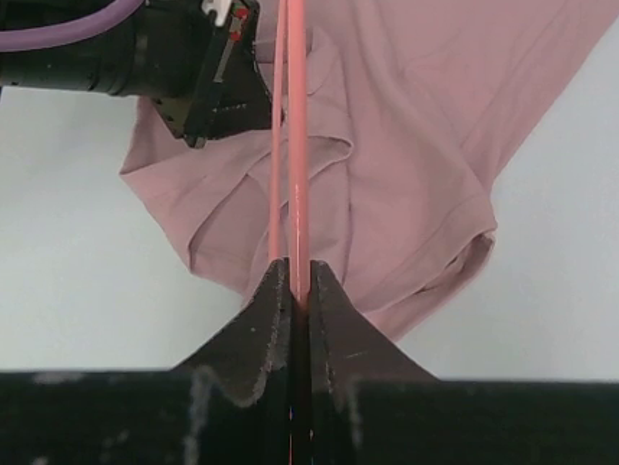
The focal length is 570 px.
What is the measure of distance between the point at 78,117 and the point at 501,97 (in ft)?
1.137

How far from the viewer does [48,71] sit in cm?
28.8

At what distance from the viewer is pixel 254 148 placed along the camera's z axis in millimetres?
440

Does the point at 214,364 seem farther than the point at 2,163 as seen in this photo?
No

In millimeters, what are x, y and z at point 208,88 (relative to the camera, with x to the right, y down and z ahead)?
(-62, -89, 344)

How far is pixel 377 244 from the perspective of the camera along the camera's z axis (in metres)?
0.415

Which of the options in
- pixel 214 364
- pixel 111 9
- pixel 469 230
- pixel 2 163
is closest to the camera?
pixel 214 364

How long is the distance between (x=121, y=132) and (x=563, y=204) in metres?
0.349

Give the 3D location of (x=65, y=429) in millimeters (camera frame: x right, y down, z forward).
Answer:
(-14, 11, 33)

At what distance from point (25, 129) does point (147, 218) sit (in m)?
0.142

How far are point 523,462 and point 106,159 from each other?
0.463 m

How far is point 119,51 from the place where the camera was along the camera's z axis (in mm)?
303

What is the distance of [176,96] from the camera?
1.148ft

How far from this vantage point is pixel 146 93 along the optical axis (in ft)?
1.110

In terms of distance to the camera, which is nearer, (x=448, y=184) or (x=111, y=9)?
(x=111, y=9)

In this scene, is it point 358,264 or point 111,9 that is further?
point 358,264

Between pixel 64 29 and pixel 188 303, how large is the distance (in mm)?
224

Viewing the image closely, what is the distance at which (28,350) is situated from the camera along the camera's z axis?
0.416 m

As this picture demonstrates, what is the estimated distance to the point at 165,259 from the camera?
0.426 meters

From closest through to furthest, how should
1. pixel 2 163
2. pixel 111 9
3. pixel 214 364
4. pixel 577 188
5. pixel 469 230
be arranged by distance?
pixel 214 364, pixel 111 9, pixel 469 230, pixel 577 188, pixel 2 163

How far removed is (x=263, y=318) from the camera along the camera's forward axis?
3.96 inches

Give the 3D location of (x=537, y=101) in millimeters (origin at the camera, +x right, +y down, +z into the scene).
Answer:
(179, -103, 437)

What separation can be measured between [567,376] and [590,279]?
0.228 ft
